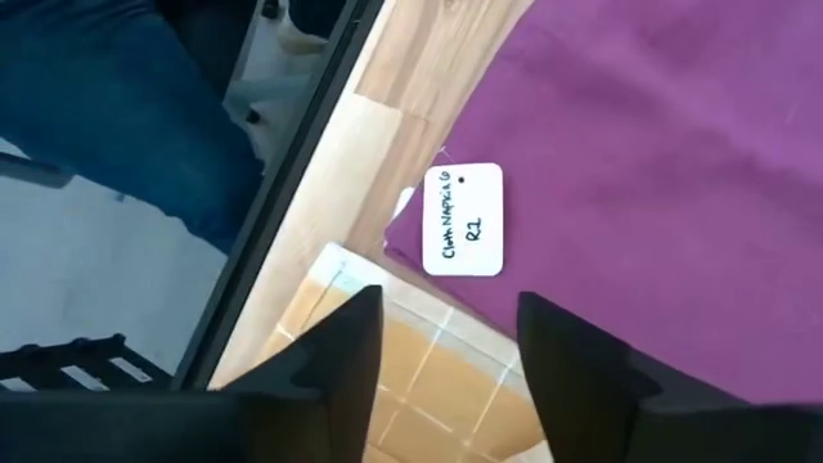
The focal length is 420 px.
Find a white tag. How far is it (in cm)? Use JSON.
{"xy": [463, 219], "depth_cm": 18.6}
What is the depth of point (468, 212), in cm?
18.6
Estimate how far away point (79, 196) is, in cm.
121.2
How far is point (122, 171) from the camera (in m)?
0.523
